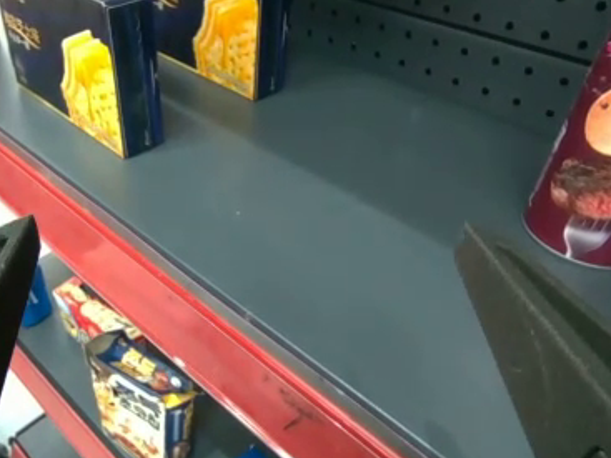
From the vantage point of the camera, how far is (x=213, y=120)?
0.431 metres

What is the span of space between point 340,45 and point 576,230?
295 millimetres

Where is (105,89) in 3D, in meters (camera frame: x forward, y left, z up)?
(0.359, 0.135, 0.096)

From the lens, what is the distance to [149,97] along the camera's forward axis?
0.375 meters

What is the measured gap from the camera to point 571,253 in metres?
0.334

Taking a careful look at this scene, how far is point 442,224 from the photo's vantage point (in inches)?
14.35

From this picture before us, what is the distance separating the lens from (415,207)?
0.374m

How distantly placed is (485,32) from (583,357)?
16.73 inches

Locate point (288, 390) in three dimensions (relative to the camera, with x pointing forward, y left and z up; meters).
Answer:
(0.273, 0.008, -0.080)

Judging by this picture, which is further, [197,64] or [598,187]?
[197,64]

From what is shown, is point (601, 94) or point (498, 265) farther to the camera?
point (601, 94)

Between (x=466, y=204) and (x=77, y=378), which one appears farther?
(x=77, y=378)

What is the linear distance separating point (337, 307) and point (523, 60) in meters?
0.275

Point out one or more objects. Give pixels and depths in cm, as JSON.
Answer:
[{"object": "grey shelf board", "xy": [330, 238], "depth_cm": 34.4}]

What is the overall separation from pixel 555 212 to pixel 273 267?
157 mm

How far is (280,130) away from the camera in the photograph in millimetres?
429

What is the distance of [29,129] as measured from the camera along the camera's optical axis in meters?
0.403

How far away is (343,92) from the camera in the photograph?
0.480 meters
